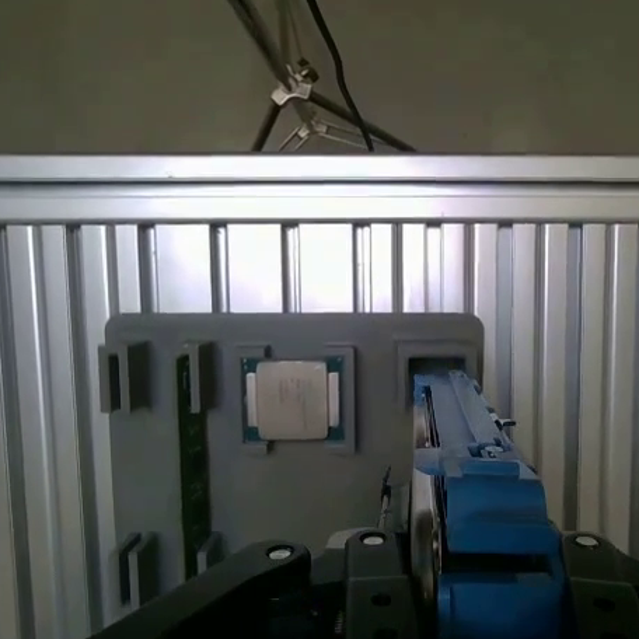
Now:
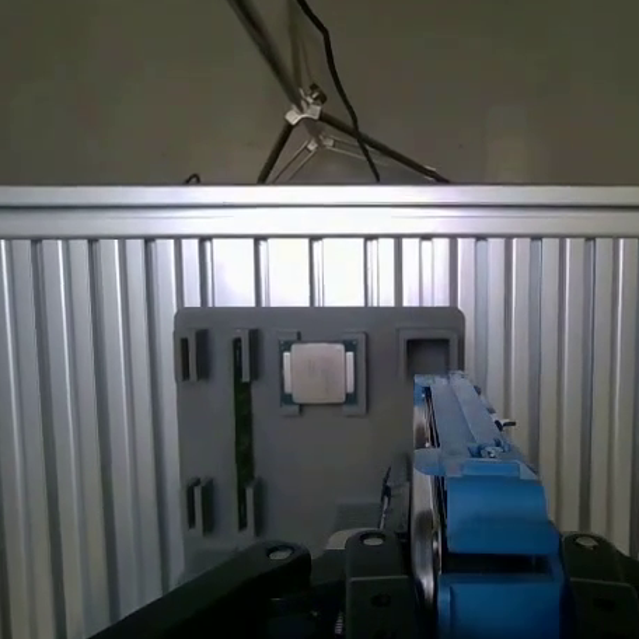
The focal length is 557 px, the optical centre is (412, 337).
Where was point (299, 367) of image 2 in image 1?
[267, 393]
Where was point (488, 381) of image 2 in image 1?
[512, 409]
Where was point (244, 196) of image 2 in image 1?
[197, 170]
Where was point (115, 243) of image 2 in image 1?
[29, 230]
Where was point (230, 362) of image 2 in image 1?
[174, 386]
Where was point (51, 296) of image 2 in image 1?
out of view
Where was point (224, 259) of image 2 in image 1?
[173, 252]
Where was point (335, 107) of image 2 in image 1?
[329, 89]
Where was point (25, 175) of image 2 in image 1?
out of view
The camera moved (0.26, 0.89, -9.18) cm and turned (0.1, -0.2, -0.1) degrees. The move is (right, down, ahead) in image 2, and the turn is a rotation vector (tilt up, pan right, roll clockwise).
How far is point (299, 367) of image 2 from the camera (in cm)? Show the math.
In image 1: (267, 393)
Lens distortion: small
With the camera's turn undone = (267, 393) rotated by (-0.1, 0.2, 0.1) degrees = (269, 394)
Parallax in x = 269 - 299 = -30 px
Pixels from centre = 269 - 412 = -143 px
Depth = (focal length * move right - pixels from centre * move ahead) / parallax = (557 * 0.26 - (-143) * (-9.18)) / (-30) = (144.82 - 1312.74) / (-30) = -1167.92 / (-30) = 38.9 cm
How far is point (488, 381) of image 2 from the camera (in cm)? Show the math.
In image 1: (512, 409)
Lens distortion: small
With the camera's turn undone = (512, 409) rotated by (-0.1, 0.2, 0.1) degrees = (514, 410)
Parallax in y = 410 - 381 = 29 px
Pixels from centre = 410 - 337 = 73 px
Depth = (focal length * move down - pixels from centre * move ahead) / parallax = (557 * 0.89 - 73 * (-9.18)) / 29 = (495.73 - (-670.14)) / 29 = 1165.87 / 29 = 40.2 cm
